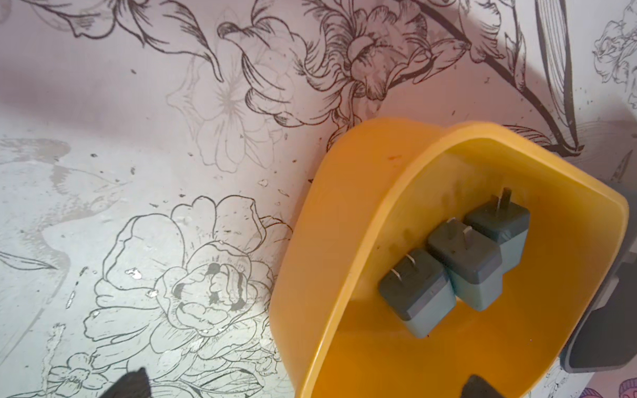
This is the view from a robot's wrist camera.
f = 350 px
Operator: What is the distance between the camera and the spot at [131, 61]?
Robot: Close to 13 centimeters.
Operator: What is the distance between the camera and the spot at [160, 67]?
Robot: Close to 13 centimeters.
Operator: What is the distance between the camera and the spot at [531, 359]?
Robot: Close to 27 centimeters.
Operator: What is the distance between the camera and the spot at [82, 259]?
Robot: Close to 15 centimeters.
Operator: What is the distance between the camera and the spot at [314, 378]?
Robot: Close to 14 centimeters.
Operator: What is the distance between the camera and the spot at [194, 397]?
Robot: Close to 20 centimeters.
